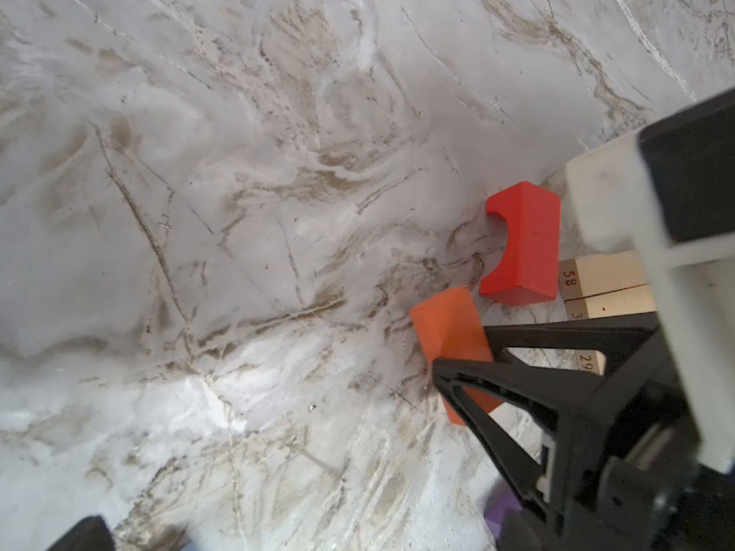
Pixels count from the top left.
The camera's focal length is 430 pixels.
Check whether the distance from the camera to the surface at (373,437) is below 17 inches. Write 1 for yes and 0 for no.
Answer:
1
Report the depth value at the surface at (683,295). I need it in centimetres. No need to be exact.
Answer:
Its depth is about 13 centimetres.
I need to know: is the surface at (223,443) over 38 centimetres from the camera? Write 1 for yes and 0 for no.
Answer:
0
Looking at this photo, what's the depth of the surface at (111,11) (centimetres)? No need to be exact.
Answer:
Depth: 19 centimetres.
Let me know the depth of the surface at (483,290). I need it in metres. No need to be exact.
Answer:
Looks like 0.27 metres.
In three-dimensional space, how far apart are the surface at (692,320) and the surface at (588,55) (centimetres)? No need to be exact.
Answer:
approx 30 centimetres
